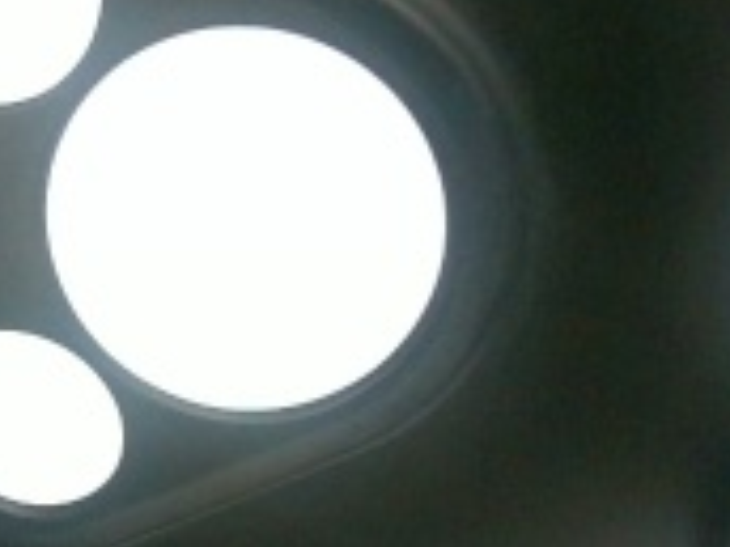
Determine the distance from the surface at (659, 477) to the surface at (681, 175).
2.5 centimeters.

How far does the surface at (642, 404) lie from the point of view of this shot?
7.9 centimeters.

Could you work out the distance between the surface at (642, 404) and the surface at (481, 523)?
1.6 centimeters.

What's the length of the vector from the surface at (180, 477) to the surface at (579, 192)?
3.9 centimeters.

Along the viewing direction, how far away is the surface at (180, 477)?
7.6 centimeters.

